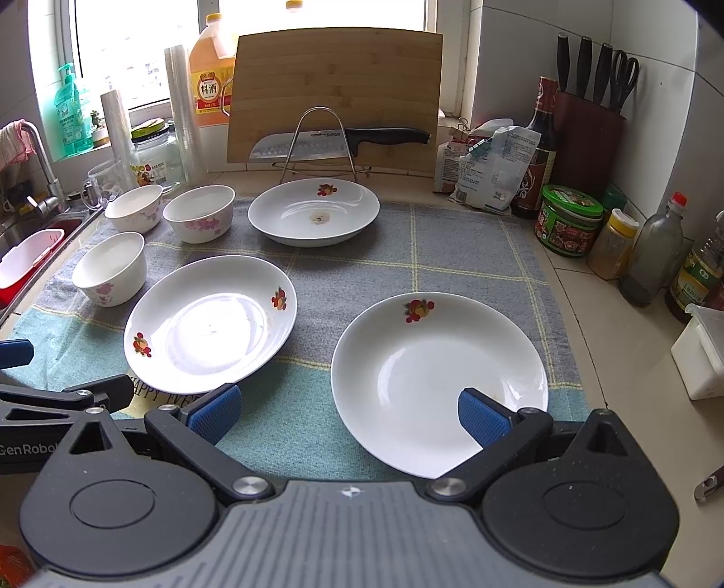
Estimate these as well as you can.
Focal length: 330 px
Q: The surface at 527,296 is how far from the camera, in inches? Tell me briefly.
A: About 14.2 inches.
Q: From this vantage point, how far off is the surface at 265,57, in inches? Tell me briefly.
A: 17.5 inches, roughly.
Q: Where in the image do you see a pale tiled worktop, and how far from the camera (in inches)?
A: 588,317, 13.3 inches
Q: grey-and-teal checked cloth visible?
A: yes
